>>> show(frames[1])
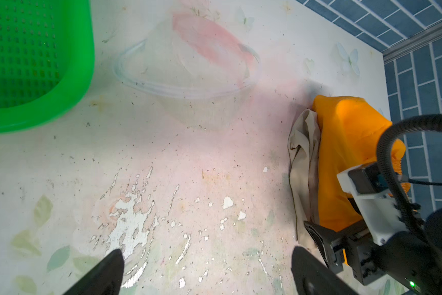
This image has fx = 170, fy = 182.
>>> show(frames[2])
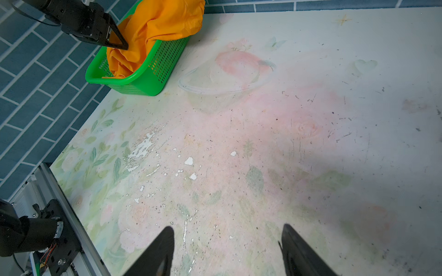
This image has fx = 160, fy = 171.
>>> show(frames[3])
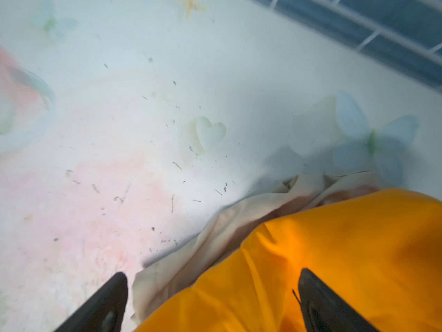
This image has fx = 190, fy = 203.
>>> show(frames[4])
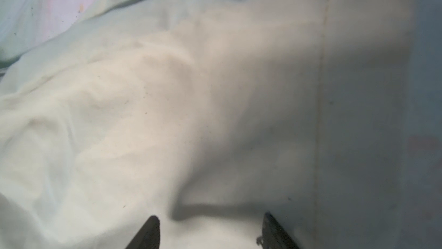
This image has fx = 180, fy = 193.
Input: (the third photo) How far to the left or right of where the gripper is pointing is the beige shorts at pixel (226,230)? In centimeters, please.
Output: 1.9 right
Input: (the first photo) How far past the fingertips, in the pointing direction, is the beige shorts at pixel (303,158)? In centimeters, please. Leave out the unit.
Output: 24.4
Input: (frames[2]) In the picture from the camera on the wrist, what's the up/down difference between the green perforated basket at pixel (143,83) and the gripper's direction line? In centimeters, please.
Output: 3.4 up
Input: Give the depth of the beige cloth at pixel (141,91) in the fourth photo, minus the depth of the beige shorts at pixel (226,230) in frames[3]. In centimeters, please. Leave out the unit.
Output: -7.2
